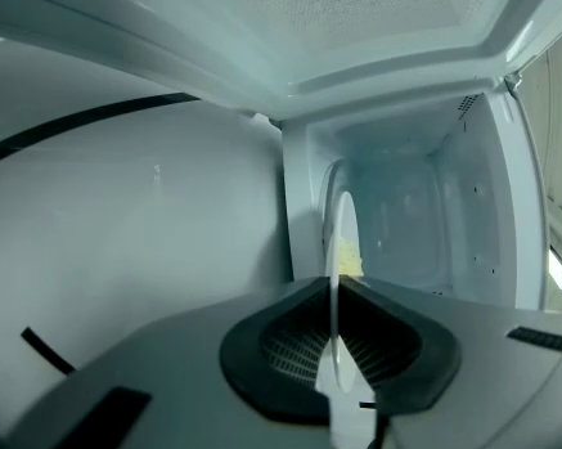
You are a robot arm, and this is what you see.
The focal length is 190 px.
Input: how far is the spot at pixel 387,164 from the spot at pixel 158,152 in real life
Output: 38.5 cm
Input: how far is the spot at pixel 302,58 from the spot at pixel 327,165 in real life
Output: 13.3 cm
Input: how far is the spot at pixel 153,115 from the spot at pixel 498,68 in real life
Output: 24.7 cm
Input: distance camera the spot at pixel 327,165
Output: 21.5 cm
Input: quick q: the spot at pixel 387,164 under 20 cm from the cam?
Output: No
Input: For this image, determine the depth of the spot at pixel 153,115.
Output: 10.5 cm
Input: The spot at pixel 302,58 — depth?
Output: 9.4 cm
